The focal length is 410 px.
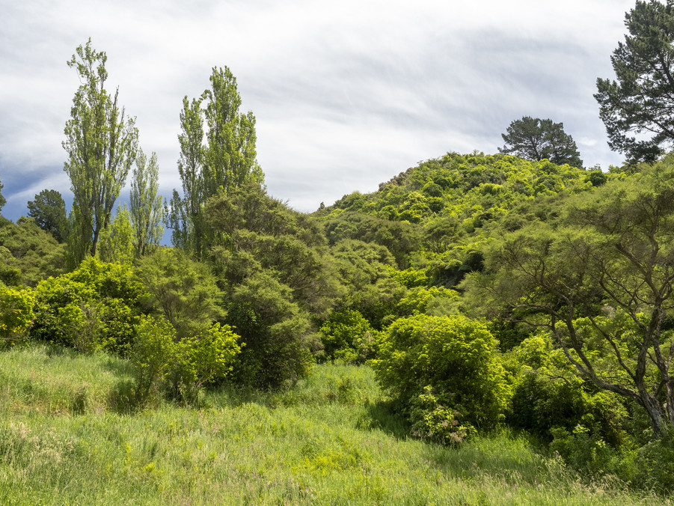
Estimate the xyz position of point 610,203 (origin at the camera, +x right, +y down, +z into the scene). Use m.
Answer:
(6.02, -1.09, 9.53)

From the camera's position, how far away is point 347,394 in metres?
15.2

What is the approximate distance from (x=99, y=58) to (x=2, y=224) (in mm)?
33886

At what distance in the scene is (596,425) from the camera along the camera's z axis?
11.9 metres

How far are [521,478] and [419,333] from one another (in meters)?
6.29

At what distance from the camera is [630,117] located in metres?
23.9

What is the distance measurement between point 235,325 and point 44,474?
10386 millimetres

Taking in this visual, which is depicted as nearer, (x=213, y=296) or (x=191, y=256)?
(x=213, y=296)

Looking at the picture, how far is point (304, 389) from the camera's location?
15.6 metres

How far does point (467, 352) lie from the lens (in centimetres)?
1287

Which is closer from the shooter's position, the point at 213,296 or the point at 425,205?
the point at 213,296

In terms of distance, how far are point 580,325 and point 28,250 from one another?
150 ft

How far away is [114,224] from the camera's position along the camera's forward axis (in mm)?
21338

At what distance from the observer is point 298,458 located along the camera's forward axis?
865 cm

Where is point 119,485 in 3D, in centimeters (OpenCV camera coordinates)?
(-325, 346, 580)

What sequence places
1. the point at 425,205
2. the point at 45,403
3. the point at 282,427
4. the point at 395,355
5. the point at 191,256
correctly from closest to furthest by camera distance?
the point at 45,403 < the point at 282,427 < the point at 395,355 < the point at 191,256 < the point at 425,205

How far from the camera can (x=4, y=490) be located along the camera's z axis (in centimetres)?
482

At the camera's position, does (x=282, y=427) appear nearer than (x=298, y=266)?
Yes

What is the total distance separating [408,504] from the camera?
20.9 ft

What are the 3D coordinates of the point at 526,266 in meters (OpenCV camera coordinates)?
(4.64, 0.32, 10.49)

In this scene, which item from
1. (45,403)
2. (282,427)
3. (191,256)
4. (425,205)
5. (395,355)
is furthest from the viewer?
(425,205)

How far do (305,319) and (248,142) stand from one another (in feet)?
32.3

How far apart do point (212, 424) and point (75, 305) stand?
23.5 feet
